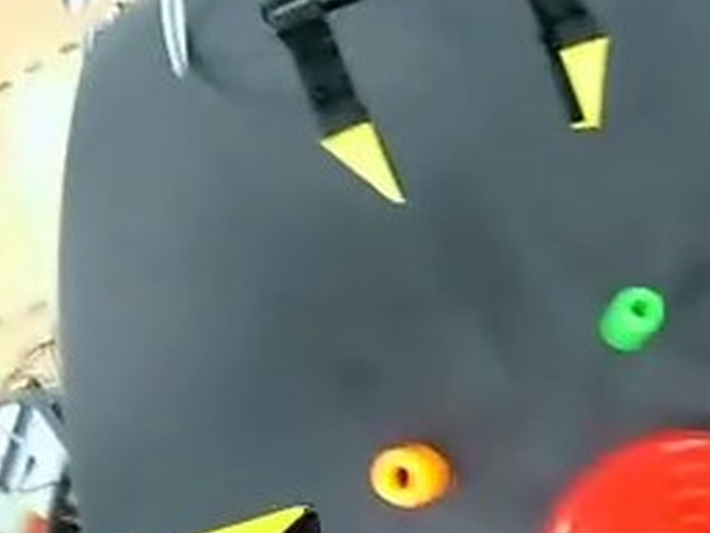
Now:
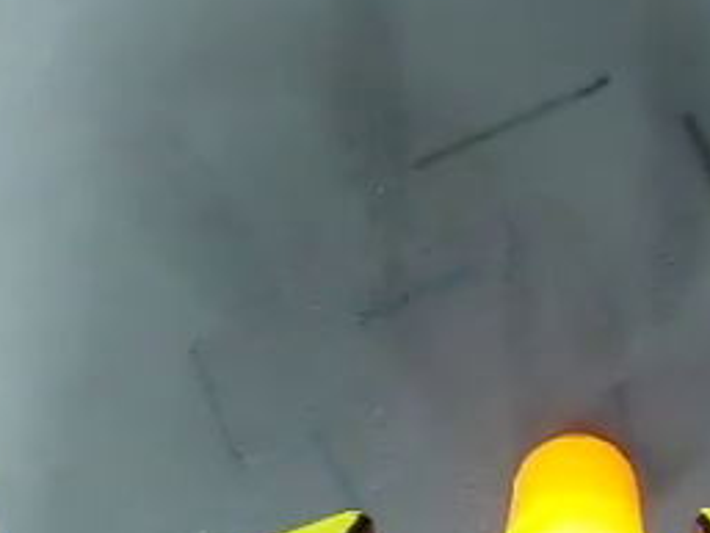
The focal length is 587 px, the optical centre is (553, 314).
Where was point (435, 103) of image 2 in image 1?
[394, 295]
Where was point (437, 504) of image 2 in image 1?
[366, 470]
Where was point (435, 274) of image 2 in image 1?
[382, 369]
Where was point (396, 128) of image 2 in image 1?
[376, 302]
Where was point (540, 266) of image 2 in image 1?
[426, 373]
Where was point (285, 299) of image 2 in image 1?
[314, 368]
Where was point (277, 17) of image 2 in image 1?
[327, 231]
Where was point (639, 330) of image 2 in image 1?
[463, 406]
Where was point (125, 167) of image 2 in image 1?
[236, 283]
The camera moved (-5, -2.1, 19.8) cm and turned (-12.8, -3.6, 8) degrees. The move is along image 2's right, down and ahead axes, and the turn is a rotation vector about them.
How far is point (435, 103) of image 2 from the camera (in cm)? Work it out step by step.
Match in image 1: (394, 295)
Lens distortion: too large to triangulate
Depth by eye ≈ 14.8 cm
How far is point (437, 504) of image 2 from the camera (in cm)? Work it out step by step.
Match in image 1: (366, 470)
Lens distortion: too large to triangulate
Depth by eye ≈ 15.2 cm
